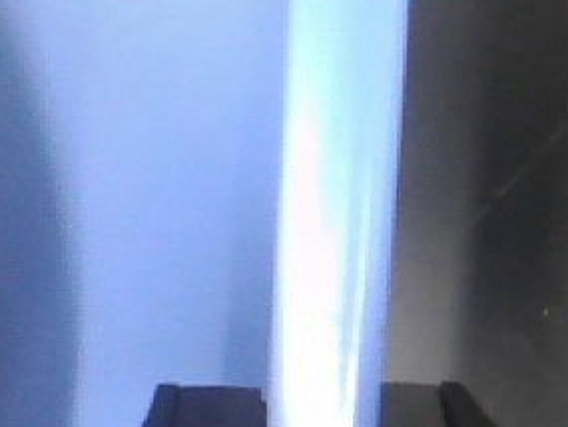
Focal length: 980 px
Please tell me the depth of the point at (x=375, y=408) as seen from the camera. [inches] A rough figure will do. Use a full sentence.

Seen from the camera, the point at (x=375, y=408) lies at a depth of 4 in.

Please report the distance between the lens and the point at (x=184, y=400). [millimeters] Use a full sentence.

Seen from the camera, the point at (x=184, y=400) lies at a depth of 103 mm.

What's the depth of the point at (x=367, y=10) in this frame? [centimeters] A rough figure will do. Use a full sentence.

The point at (x=367, y=10) is at a depth of 9 cm.

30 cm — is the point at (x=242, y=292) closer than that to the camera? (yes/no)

Yes

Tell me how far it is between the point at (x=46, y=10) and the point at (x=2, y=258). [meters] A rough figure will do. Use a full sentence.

The point at (x=46, y=10) and the point at (x=2, y=258) sit about 0.05 m from each other.

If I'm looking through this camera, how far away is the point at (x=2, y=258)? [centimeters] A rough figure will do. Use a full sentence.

The camera is separated from the point at (x=2, y=258) by 19 cm.

